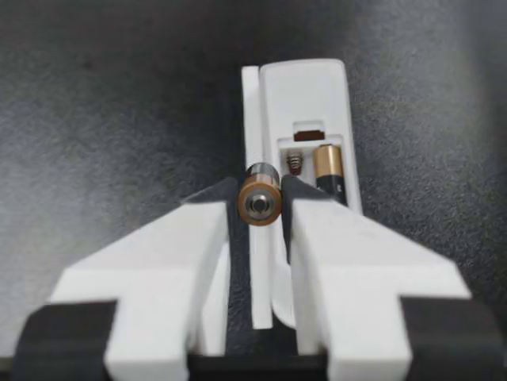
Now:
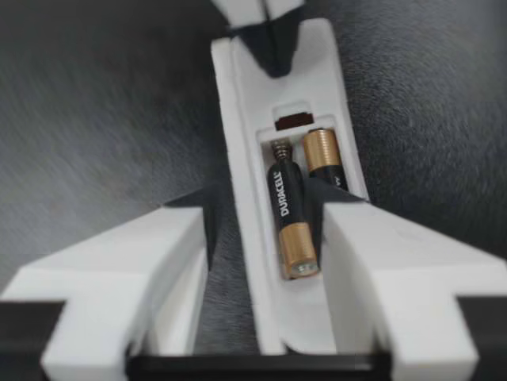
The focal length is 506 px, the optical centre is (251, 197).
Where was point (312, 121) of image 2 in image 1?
[323, 138]
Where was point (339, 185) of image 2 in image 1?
[339, 191]
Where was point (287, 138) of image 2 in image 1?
[301, 149]
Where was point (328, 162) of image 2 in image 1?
[332, 172]
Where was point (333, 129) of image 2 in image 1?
[339, 147]
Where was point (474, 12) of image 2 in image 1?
[460, 72]
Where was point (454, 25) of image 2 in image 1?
[443, 80]
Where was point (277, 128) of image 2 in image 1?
[295, 140]
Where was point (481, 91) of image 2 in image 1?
[459, 136]
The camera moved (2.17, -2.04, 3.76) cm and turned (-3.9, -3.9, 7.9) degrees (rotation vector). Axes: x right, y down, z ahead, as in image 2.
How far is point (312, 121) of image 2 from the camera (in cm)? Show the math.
In image 1: (323, 138)
Lens distortion: small
With the camera's turn undone = (323, 138) rotated by (3.9, 3.9, -7.9) degrees = (348, 90)
Disparity in x = 348 − 312 = 36 px
Pixels from centre = 348 − 251 = 97 px
Depth = (focal length × move right − pixels from centre × move ahead) / disparity = (506 × 2.17 − 97 × 3.76) / 36 = (1098.02 − 364.72) / 36 = 733.3 / 36 = 20.4 cm
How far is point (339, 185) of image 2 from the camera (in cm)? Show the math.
In image 1: (339, 191)
Lens distortion: small
With the camera's turn undone = (339, 191) rotated by (3.9, 3.9, -7.9) degrees = (371, 142)
Disparity in y = 142 − 185 = -43 px
Pixels from centre = 142 − 197 = -55 px
Depth = (focal length × move down − pixels from centre × move ahead) / disparity = (506 × (-2.04) − (-55) × 3.76) / (-43) = (-1032.24 − (-206.8)) / (-43) = -825.44 / (-43) = 19.2 cm
